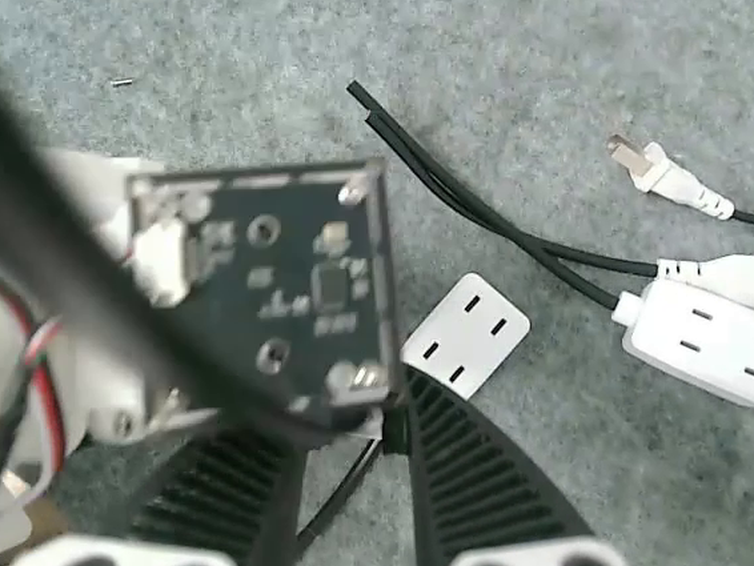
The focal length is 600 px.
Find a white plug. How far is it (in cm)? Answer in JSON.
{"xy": [714, 344], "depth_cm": 20.8}
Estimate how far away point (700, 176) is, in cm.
23.5
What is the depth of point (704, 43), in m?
0.244
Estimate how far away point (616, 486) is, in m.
0.219
